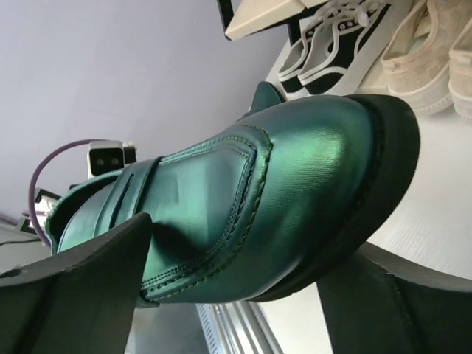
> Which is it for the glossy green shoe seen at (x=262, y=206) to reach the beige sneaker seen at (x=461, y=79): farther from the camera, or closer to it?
farther
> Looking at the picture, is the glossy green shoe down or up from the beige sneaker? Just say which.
down
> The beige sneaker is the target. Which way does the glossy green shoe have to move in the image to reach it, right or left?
right
